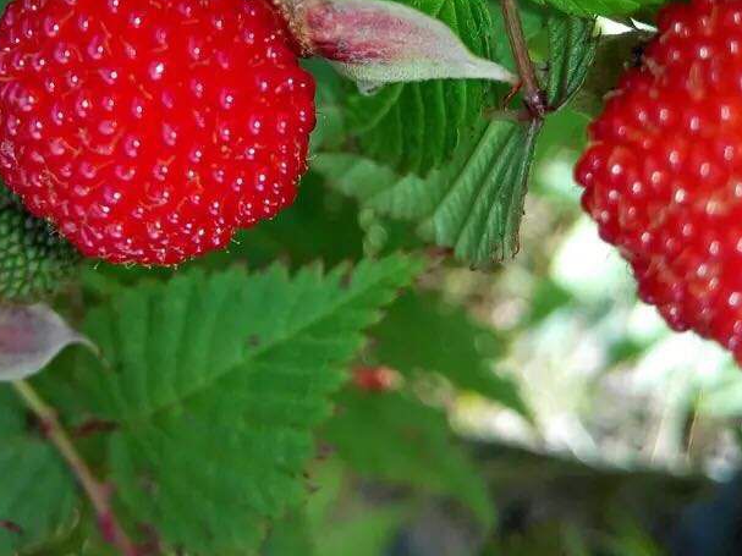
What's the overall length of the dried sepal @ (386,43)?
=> That's around 1.3 cm.
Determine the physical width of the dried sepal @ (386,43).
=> Best guess: 0.5 cm.
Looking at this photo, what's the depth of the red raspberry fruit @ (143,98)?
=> 9.5 cm or so.
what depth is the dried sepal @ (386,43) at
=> Its depth is about 9.9 cm.
